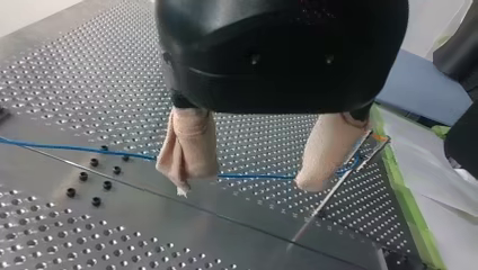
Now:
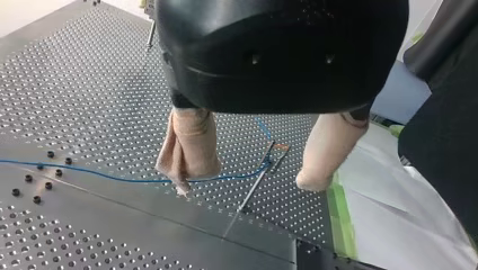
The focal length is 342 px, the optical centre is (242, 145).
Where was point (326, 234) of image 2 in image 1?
[408, 242]
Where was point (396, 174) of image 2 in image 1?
[450, 177]
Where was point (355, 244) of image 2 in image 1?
[440, 253]
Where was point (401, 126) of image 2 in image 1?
[447, 127]
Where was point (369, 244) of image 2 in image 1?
[452, 253]
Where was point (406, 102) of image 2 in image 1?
[444, 103]
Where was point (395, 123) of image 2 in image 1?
[439, 124]
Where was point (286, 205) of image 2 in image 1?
[360, 209]
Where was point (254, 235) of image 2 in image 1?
[337, 244]
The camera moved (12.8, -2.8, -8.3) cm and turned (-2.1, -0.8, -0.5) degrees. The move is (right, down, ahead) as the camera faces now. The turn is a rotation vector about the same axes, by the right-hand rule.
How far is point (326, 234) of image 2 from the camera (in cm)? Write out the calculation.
Match in image 1: (408, 242)
Lens distortion: small
Corrected for the turn = (408, 242) rotated by (2.1, 0.8, 0.5) degrees = (411, 231)
Parallax in x = 411 - 326 = 85 px
Pixels from centre = 411 - 242 = 169 px
Depth = (focal length * move right - pixels from centre * move ahead) / parallax = (342 * 12.8 - 169 * (-8.3)) / 85 = (4377.6 - (-1402.7)) / 85 = 5780.3 / 85 = 68.0 cm
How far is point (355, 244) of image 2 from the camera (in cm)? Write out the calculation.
Match in image 1: (440, 253)
Lens distortion: small
Corrected for the turn = (440, 253) rotated by (2.1, 0.8, 0.5) degrees = (443, 242)
Parallax in x = 443 - 355 = 88 px
Pixels from centre = 443 - 242 = 201 px
Depth = (focal length * move right - pixels from centre * move ahead) / parallax = (342 * 12.8 - 201 * (-8.3)) / 88 = (4377.6 - (-1668.3)) / 88 = 6045.9 / 88 = 68.7 cm
